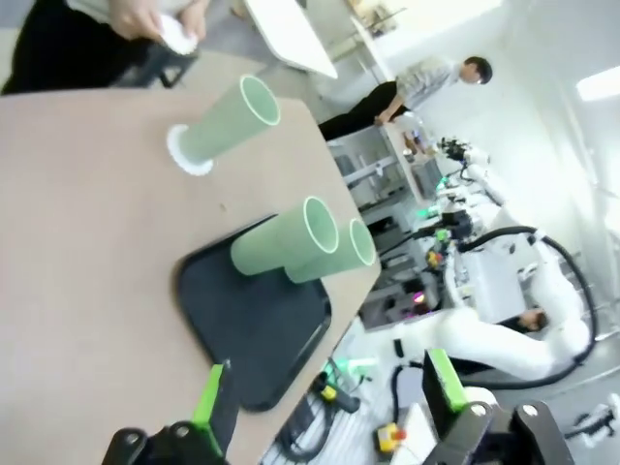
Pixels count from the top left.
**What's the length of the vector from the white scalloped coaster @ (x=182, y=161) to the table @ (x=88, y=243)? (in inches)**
About 9.0 inches

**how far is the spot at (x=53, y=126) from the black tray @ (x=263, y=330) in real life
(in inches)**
About 17.4 inches

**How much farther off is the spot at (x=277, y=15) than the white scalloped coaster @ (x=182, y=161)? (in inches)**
About 26.3 inches

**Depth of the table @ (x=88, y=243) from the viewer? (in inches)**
About 14.3 inches

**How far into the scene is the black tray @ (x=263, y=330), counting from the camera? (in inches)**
About 22.3 inches

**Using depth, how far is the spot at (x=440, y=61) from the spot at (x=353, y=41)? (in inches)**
About 69.2 inches

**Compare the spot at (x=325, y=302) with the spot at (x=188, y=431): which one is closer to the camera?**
The spot at (x=188, y=431)

